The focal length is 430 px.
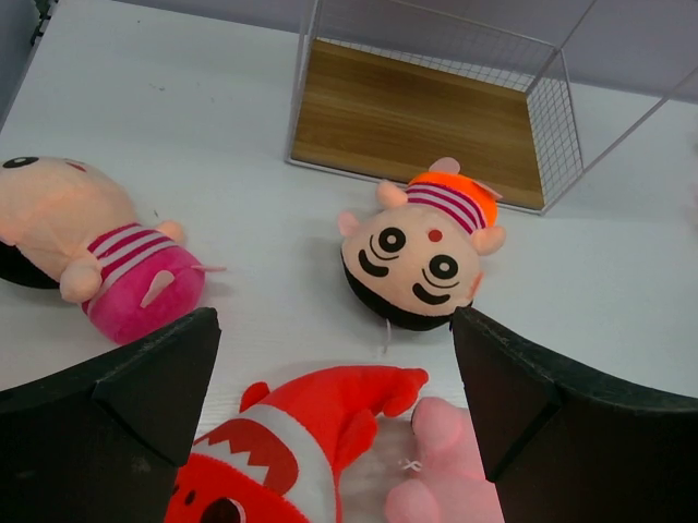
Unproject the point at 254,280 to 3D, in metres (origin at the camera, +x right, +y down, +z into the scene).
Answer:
(-0.087, 0.012, 0.381)

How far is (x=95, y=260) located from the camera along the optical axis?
11.33 inches

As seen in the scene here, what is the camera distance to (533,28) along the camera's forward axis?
558 millimetres

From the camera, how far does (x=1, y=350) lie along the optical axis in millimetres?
314

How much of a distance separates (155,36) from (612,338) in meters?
0.604

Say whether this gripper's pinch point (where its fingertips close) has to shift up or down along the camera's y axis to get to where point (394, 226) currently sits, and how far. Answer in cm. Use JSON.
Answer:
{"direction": "up", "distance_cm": 4.9}

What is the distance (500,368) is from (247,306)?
29.4cm

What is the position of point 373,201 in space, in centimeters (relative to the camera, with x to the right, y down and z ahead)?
(2.2, -7.0, 44.9)

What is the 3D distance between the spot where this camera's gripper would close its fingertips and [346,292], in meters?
0.245

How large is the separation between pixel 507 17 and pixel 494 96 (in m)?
0.101

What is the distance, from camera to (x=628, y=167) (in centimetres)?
56.2

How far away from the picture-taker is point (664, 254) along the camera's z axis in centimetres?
50.4

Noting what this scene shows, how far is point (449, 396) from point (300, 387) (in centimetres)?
14.4

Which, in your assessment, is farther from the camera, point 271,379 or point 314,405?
point 271,379

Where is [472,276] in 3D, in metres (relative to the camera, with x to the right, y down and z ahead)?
(0.095, 0.007, 0.336)

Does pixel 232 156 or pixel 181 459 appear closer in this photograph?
pixel 181 459

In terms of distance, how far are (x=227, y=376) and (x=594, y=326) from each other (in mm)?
364

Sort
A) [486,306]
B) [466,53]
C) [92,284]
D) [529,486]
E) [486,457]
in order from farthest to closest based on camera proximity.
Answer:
[466,53] → [486,306] → [92,284] → [486,457] → [529,486]

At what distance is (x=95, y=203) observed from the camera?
293 millimetres

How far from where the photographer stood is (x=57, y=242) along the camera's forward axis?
283 millimetres

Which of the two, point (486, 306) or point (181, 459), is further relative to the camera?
point (486, 306)

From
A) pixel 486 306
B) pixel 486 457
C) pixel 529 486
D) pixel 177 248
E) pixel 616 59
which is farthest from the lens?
pixel 616 59

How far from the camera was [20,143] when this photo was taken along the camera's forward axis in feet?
1.291

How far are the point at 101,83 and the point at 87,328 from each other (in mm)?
272

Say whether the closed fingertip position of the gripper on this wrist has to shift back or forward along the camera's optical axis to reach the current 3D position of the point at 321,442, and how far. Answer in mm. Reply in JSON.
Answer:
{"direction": "forward", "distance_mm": 120}

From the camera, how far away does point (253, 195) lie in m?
0.421

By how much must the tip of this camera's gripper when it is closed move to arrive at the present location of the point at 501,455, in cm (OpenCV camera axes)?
(4.3, 3.0, -4.5)
